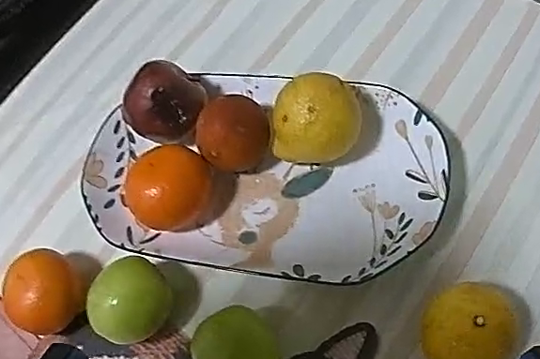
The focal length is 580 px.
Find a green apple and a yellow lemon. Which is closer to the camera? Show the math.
Green apple: at (234, 349), depth ≈ 33.9 cm
Yellow lemon: at (316, 112), depth ≈ 38.0 cm
Depths: 33.9 < 38.0
Closer: green apple
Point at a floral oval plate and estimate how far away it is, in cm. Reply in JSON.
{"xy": [343, 221], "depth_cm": 40.3}
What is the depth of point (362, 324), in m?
0.375
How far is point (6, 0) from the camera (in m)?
0.564
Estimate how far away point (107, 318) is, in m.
0.362
